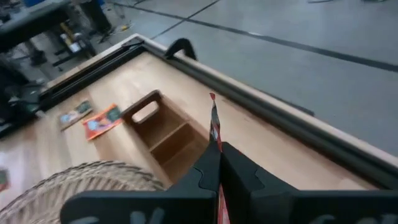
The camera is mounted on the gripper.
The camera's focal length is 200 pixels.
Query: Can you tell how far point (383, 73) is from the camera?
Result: 134.3 centimeters
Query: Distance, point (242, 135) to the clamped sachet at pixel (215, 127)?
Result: 18.5 centimeters
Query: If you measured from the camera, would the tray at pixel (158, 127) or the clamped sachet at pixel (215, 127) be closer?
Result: The clamped sachet
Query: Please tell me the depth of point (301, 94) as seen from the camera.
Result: 142.0 centimeters
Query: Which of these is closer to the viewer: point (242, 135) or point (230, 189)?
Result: Point (230, 189)
